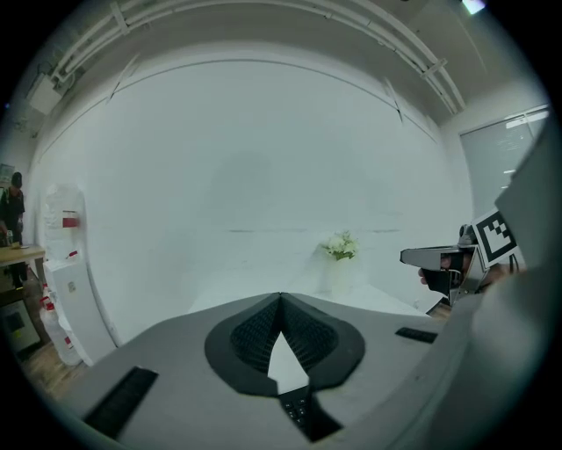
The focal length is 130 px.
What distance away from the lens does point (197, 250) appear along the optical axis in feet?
1.728

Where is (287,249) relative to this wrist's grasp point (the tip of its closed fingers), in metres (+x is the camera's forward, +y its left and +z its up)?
(0.489, -0.015, -0.056)

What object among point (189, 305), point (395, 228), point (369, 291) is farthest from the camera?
point (395, 228)

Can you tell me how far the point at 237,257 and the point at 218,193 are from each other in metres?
0.298

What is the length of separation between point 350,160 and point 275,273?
74.4 centimetres

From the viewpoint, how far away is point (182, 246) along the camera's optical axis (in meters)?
0.514

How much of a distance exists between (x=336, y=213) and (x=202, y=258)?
0.681m

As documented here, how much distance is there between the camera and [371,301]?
52.0 cm

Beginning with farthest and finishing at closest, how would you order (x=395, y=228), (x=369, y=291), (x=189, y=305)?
(x=395, y=228) > (x=369, y=291) > (x=189, y=305)

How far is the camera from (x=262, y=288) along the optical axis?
0.573 meters

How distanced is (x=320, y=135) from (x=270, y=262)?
28.46 inches

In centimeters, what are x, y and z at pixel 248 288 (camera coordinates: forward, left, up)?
(56.2, 15.3, -29.0)

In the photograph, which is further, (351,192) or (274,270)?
(351,192)

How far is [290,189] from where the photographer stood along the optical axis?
607 millimetres

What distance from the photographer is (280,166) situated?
1.966 ft

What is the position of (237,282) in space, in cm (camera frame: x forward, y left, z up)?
(55.4, 20.3, -25.9)

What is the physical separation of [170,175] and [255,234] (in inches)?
20.00

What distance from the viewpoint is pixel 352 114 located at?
0.699 meters

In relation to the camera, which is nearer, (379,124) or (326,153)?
(326,153)

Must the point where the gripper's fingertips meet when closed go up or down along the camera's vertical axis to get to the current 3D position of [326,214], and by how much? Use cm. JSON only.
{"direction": "up", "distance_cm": 10.5}

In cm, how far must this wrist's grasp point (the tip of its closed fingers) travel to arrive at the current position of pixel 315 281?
58.1

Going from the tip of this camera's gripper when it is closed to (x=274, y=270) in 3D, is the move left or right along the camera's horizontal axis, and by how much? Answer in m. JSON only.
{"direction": "left", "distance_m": 0.045}

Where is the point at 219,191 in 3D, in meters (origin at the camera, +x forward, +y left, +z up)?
(0.548, 0.278, 0.152)

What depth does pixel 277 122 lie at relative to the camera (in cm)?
59.8

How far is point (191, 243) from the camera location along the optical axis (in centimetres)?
52.3

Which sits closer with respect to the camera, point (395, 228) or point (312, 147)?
point (312, 147)

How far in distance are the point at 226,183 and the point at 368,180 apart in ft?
2.580
